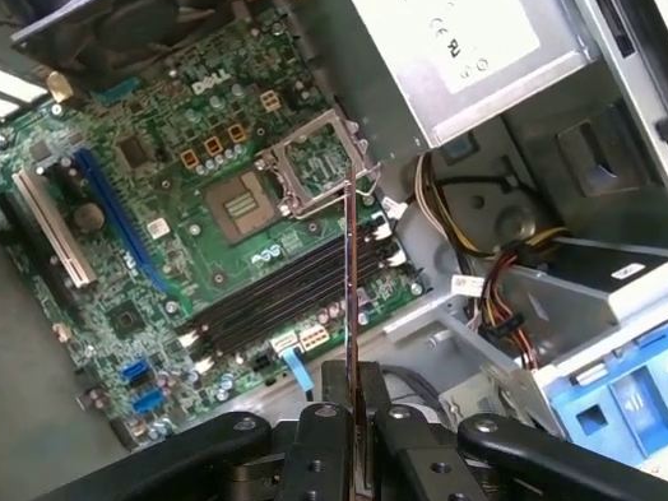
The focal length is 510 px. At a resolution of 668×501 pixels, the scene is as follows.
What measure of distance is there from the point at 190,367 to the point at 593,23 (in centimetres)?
31.1

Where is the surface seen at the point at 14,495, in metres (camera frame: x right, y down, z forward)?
(-0.164, 0.126, 0.252)

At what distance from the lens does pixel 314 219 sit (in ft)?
1.159

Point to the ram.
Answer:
(351, 291)

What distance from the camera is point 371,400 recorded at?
136mm

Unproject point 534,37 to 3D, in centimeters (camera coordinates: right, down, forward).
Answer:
(8.4, -8.9, 21.0)

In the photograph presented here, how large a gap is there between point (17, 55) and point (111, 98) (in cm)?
7.6

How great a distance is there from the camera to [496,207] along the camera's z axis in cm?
37.1

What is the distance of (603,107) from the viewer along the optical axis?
0.221 meters

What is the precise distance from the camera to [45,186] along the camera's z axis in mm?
337

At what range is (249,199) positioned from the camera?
348mm

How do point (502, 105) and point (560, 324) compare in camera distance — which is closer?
point (502, 105)

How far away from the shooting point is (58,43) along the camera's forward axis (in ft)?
0.701

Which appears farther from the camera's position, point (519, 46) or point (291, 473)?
point (519, 46)

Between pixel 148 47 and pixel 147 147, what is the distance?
0.088 metres

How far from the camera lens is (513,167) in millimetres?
369

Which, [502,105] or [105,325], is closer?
[502,105]

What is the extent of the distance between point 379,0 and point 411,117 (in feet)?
0.161
